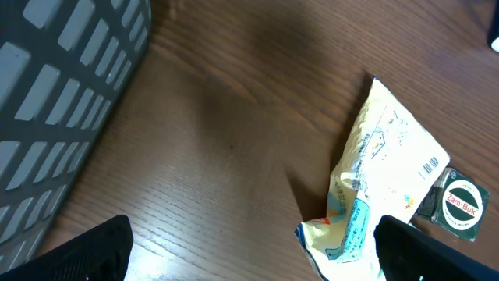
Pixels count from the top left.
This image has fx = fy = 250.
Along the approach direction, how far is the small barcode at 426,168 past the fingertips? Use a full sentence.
The approach-axis offset between the TCP and the small barcode at 426,168 is 6.0 inches.

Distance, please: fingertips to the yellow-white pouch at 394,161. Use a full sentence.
The distance separating the yellow-white pouch from the fingertips is 8.2 inches.

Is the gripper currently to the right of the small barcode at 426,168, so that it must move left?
no

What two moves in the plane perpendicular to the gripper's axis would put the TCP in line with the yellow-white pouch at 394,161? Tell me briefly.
Shift 5.6 inches to the right and 2.2 inches down.

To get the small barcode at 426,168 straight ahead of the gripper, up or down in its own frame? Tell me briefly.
Move down.

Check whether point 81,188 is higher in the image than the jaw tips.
Yes.

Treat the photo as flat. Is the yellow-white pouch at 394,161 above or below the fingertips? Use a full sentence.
The yellow-white pouch at 394,161 appears above the fingertips in the photo.

